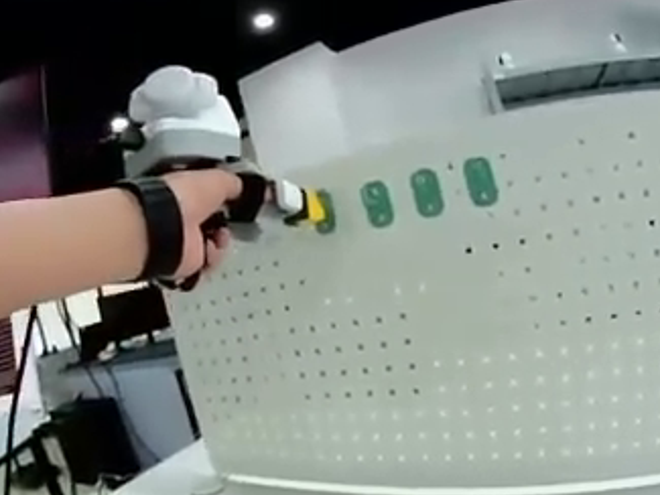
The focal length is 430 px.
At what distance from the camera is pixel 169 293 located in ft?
1.805

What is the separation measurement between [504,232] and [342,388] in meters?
0.236

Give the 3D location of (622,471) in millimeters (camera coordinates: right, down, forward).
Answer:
(305, 200, 314)

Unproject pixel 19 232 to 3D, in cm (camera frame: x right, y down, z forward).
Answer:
(-14.2, -1.4, 16.2)

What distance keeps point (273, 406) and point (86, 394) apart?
2.589 m

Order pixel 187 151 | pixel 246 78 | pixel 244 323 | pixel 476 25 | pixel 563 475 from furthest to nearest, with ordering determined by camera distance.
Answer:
pixel 246 78 → pixel 476 25 → pixel 244 323 → pixel 563 475 → pixel 187 151

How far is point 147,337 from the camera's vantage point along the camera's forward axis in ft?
9.524

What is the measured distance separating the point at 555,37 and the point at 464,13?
0.641 m

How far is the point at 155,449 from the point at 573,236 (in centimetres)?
252.8

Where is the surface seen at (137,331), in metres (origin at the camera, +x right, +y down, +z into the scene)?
(-1.365, 0.565, 2.782)

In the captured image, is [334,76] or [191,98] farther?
[334,76]

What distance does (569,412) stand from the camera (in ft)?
1.123

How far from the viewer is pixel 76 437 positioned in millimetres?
2193

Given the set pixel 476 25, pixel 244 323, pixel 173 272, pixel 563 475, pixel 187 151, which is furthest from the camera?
pixel 476 25

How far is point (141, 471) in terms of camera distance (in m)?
2.221

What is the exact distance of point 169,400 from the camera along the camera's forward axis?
6.983 ft

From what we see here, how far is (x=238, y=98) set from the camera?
354.7cm

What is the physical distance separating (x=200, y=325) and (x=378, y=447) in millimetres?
272

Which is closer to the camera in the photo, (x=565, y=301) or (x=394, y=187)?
(x=565, y=301)

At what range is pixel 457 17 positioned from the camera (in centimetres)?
261.4

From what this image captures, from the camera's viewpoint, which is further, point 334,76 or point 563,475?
point 334,76

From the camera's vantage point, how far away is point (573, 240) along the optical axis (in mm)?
339

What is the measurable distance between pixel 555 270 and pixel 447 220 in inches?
4.30
